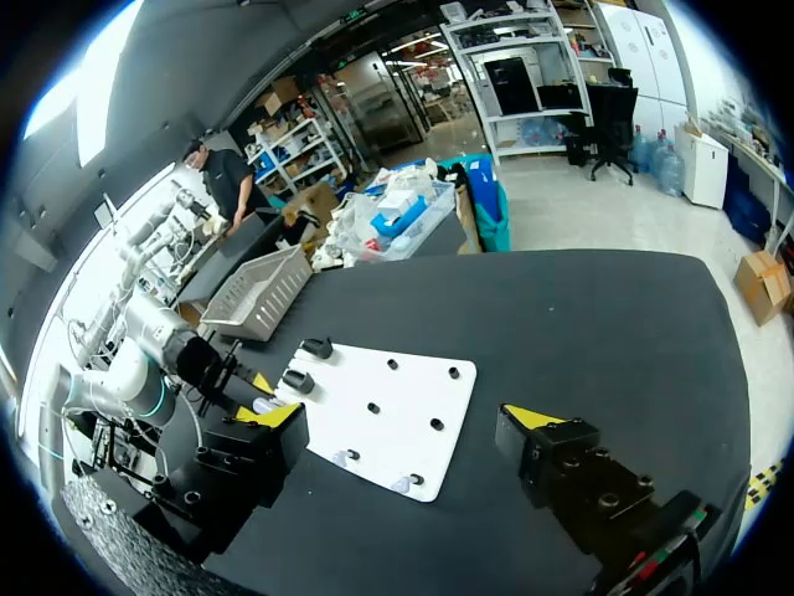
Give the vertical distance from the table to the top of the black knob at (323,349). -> 3.7 cm
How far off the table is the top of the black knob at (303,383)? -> 3.9 cm
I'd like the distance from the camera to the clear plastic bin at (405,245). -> 70.1 cm
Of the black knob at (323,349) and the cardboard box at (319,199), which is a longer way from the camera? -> the cardboard box
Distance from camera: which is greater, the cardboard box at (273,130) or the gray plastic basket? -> the cardboard box
